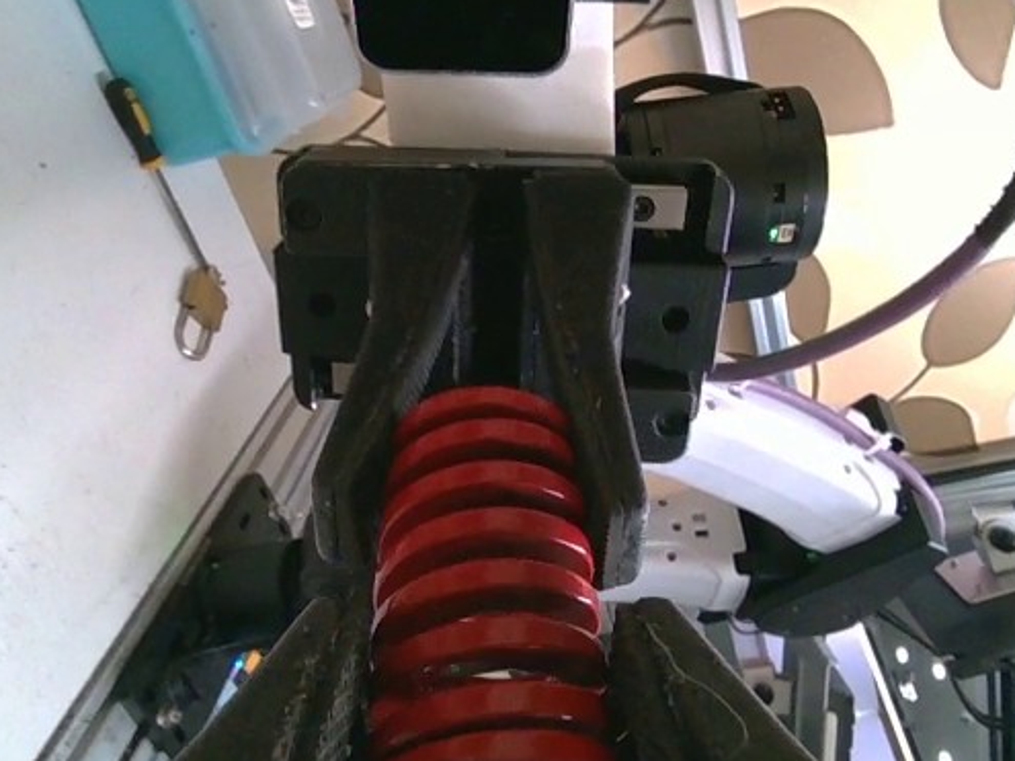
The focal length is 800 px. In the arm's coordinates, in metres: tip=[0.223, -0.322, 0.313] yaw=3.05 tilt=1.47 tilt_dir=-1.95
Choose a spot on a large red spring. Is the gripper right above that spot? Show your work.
Large red spring: pixel (491, 743)
Going straight down, the gripper lands at: (502, 643)
Gap right in the picture ≈ -0.009 m
Gap up in the picture ≈ -0.015 m
Picture right, in the arm's axes = (cos(yaw), sin(yaw)) = (cos(3.05), sin(3.05)) = (-0.996, 0.091)
Picture up, in the arm's axes = (-sin(yaw), cos(yaw)) = (-0.091, -0.996)
Move = gap right × picture right + gap up × picture up = -0.009 × (-0.996, 0.091) + (-0.015) × (-0.091, -0.996) = (0.010, 0.014) m
New position = tip + move = (0.223, -0.322) + (0.010, 0.014) = (0.233, -0.308) m
Distance to move = √(0.010² + 0.014²) = 0.017 m
Lined up (within 0.02 m)? 0.017 < 0.02, so yes
